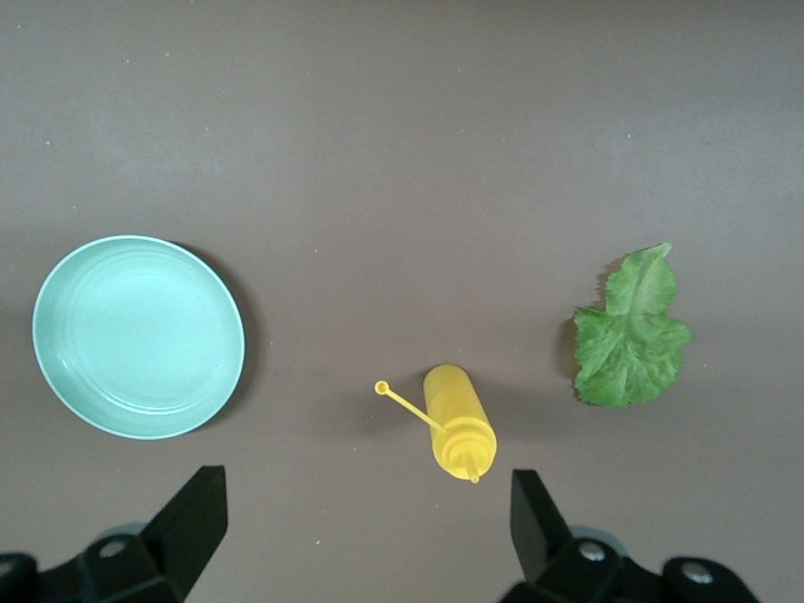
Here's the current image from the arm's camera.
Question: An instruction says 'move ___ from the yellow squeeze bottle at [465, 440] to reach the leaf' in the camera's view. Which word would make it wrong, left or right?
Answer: Left.

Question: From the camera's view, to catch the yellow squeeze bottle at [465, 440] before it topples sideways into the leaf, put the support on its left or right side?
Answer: Right.

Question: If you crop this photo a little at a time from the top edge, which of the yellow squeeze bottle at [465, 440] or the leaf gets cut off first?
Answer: The leaf.

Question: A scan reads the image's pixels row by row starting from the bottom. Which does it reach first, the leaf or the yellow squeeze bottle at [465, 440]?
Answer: The yellow squeeze bottle.

